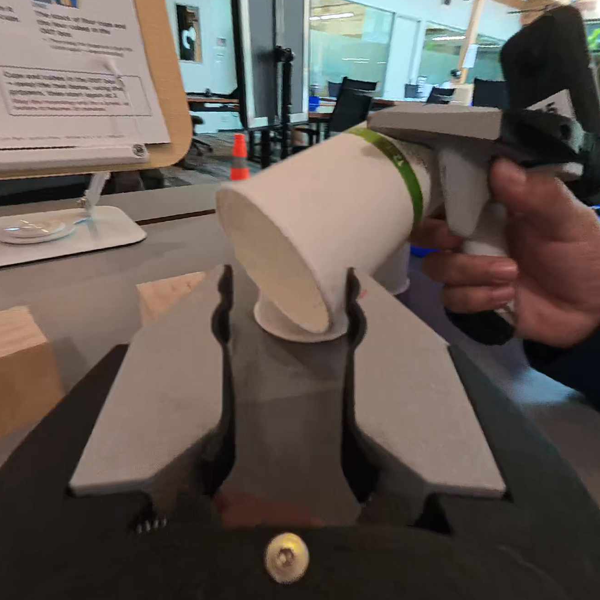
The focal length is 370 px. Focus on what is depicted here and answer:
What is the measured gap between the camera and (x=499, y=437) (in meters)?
0.07

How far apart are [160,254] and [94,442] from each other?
38.5 centimetres

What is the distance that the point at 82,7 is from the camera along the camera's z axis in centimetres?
34.7

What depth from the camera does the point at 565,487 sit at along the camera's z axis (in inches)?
2.50

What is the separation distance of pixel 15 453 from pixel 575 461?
268 millimetres

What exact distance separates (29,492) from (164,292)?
0.20 metres

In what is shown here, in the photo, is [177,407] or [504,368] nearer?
[177,407]

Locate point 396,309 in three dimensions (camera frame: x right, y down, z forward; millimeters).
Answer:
(28, 3, 107)

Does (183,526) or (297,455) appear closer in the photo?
(183,526)

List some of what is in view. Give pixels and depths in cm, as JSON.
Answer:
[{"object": "stand", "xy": [26, 240], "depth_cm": 41.6}]

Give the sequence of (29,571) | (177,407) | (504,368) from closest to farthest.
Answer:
(29,571) → (177,407) → (504,368)

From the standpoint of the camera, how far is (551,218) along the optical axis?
19.7 cm

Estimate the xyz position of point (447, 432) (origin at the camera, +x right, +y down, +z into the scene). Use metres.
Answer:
(0.028, 0.026, 0.072)

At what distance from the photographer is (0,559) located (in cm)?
5.2

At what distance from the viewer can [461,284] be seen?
226 millimetres

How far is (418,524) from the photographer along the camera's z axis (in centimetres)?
6.7

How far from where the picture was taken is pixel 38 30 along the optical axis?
0.33 metres

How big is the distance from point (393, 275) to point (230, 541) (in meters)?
0.34
